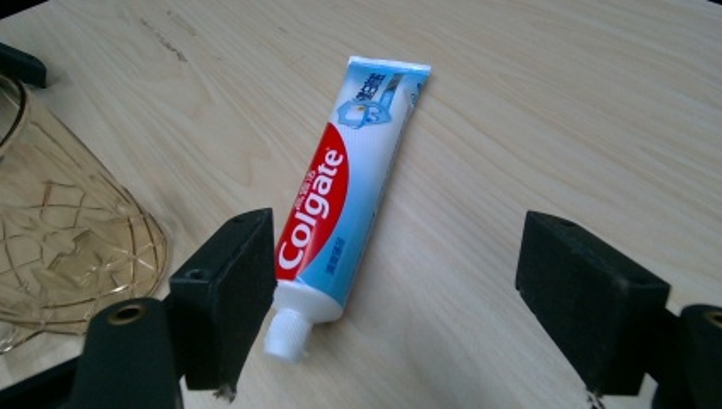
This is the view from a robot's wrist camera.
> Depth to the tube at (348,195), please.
Its depth is about 177 mm.
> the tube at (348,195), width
roughly 39 mm
